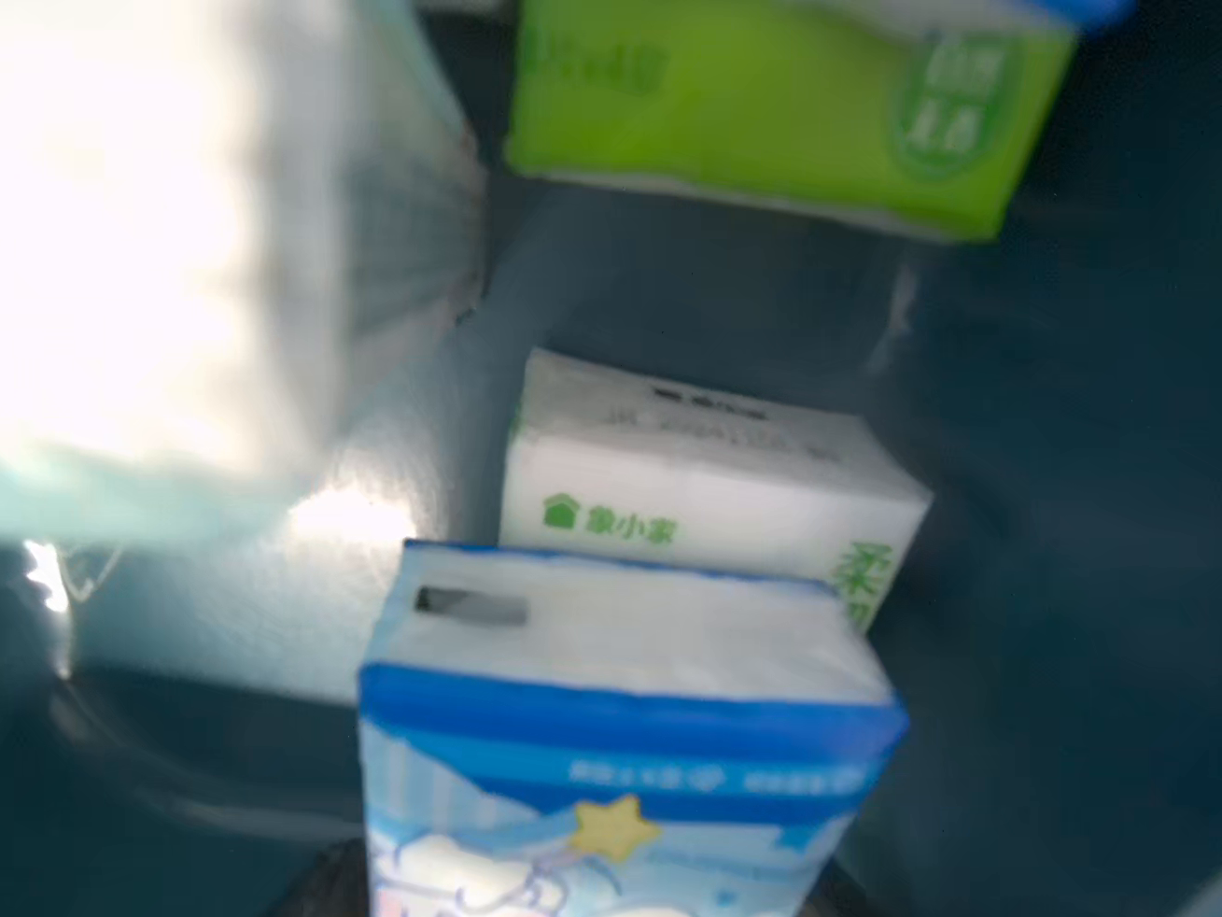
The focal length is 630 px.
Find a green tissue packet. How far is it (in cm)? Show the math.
Pixel: (760, 103)
Opposite edges: (517, 76), (1035, 139)
Apparent size = √((1035 - 517)² + (139 - 76)²) = 522 px
Physical size ≈ 4.9 cm
Distance = focal length × physical size / apparent size = 630 × 4.9 / 522 = 5.9 cm
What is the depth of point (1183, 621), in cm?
6.1
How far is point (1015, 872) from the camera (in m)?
0.075
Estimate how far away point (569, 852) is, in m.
0.062
